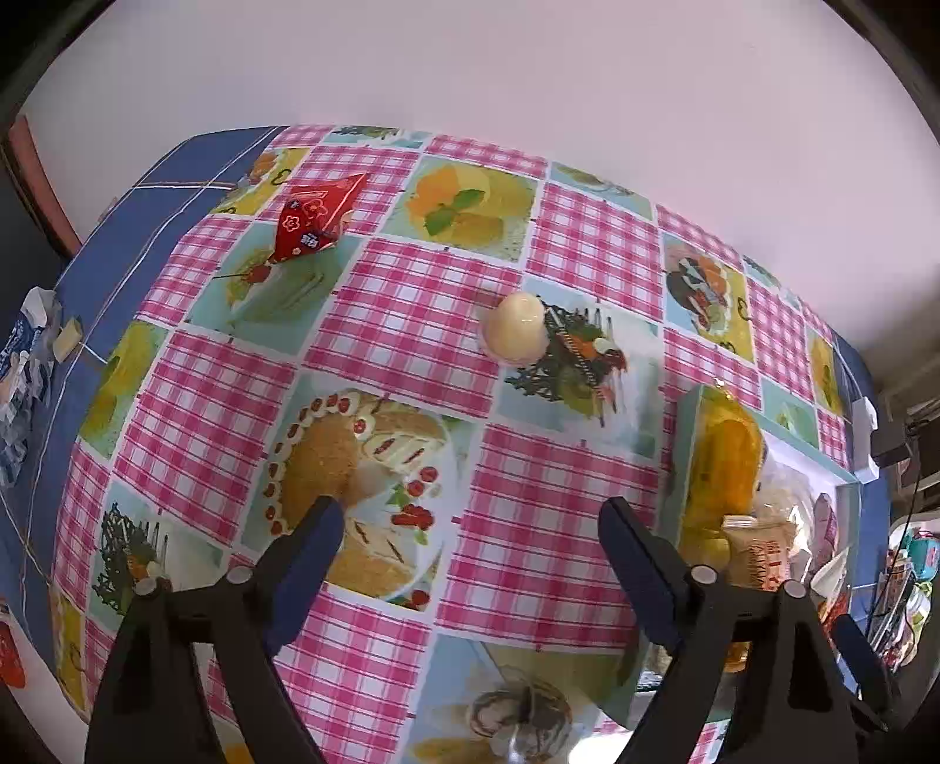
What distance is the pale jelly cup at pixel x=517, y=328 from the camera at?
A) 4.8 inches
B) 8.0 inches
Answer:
B) 8.0 inches
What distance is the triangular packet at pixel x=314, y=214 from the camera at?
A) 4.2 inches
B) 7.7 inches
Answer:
B) 7.7 inches
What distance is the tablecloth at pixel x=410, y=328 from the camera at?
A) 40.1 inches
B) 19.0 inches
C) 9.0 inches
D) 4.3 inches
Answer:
C) 9.0 inches
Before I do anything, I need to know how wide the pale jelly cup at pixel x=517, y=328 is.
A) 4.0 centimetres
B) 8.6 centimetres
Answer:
A) 4.0 centimetres
